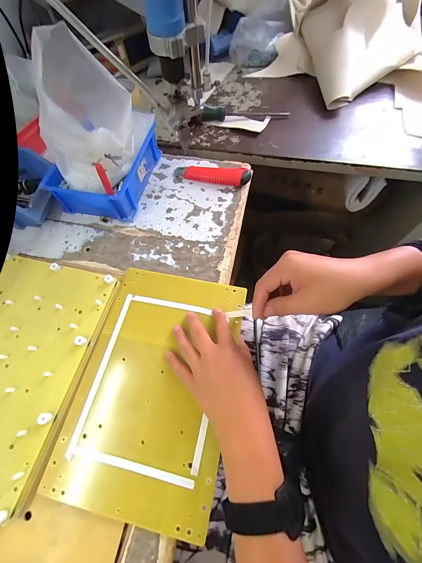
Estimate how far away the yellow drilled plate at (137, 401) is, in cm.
32.8
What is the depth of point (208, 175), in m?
0.462
